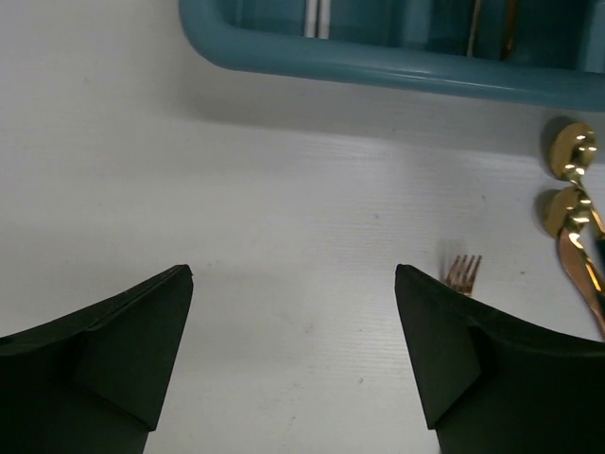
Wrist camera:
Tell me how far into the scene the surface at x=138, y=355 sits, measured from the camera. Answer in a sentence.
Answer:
Its depth is about 0.103 metres.
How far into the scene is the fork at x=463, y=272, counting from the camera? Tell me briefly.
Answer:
Roughly 0.305 metres from the viewpoint.
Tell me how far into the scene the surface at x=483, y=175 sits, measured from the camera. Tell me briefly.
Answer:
Maybe 0.298 metres.
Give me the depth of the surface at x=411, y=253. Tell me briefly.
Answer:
0.302 metres or so.
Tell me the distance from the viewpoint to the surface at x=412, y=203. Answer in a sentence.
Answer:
It's about 0.298 metres away.
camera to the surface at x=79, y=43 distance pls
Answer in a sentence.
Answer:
The depth is 0.270 metres.
